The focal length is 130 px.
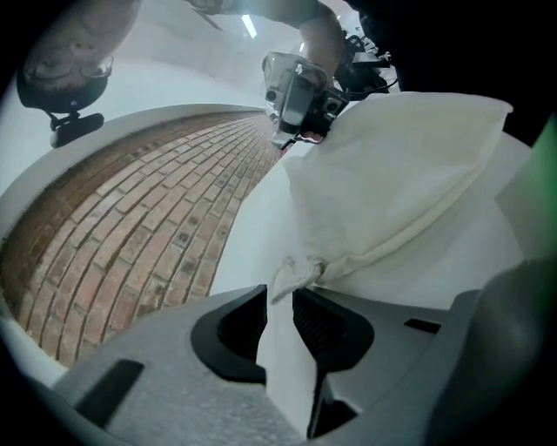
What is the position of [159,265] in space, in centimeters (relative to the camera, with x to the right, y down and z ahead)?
(-34.3, 13.1, 29.3)

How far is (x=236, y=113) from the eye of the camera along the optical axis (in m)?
1.60

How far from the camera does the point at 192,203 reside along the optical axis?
0.48 metres

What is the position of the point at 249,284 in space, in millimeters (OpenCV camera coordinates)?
(-52, 116, 221)

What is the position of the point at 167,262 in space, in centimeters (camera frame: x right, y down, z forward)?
(-32.9, 12.7, 31.3)

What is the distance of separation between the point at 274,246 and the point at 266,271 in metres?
0.04

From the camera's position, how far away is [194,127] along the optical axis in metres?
0.76

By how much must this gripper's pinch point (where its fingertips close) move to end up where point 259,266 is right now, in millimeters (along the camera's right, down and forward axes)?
(-41, 29, 118)

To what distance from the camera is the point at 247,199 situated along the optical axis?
601 mm

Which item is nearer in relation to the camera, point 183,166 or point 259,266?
point 259,266

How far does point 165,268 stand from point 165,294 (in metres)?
0.07

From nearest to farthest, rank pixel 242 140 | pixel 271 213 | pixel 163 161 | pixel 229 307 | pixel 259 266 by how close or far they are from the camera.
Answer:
1. pixel 229 307
2. pixel 259 266
3. pixel 271 213
4. pixel 163 161
5. pixel 242 140

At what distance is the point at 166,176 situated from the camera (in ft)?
1.47

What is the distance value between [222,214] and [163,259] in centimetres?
29.8

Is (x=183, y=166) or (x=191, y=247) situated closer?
(x=191, y=247)

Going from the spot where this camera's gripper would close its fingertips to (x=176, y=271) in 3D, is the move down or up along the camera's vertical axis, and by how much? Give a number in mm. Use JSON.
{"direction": "down", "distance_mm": 99}

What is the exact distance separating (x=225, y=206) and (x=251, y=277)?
0.45 metres

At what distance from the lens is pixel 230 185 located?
0.69m

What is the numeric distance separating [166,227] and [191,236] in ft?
0.30

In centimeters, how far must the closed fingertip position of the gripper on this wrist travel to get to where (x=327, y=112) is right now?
26.1

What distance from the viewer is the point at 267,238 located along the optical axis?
0.850 ft

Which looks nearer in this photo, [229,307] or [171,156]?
[229,307]

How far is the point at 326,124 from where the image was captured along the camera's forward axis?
0.620 feet

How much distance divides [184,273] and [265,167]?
1.04 metres

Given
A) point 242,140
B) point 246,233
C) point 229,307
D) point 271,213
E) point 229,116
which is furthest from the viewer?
point 229,116

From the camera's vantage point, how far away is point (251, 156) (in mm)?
1065

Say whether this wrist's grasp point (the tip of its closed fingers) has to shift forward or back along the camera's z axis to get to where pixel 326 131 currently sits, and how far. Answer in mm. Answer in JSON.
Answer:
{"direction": "forward", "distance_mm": 84}
